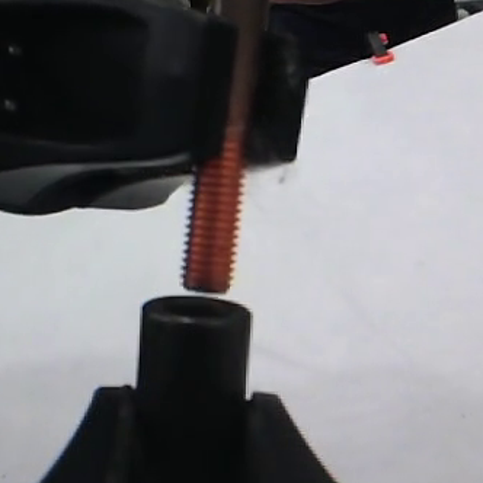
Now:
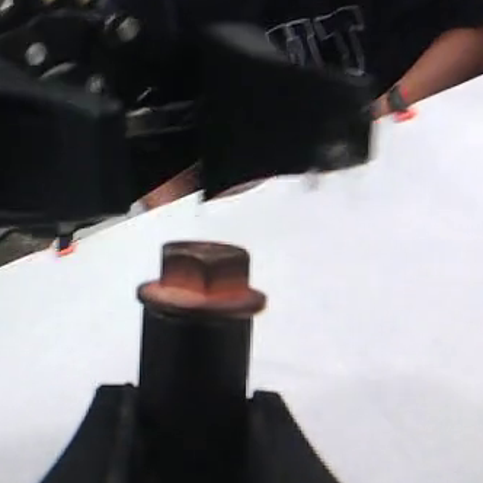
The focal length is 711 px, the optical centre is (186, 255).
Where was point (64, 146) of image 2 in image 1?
moved
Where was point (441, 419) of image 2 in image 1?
[375, 352]
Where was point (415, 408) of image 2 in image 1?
[351, 342]
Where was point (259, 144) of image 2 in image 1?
moved
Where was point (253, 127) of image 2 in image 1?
moved
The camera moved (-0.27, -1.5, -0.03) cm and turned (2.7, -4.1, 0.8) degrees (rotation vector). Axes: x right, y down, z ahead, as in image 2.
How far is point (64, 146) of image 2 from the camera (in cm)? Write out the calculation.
Match in image 1: it moved, so can't triangulate
Depth by eye ≈ 15.5 cm
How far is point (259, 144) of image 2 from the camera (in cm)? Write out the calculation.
Match in image 1: it moved, so can't triangulate
Depth by eye ≈ 15.7 cm
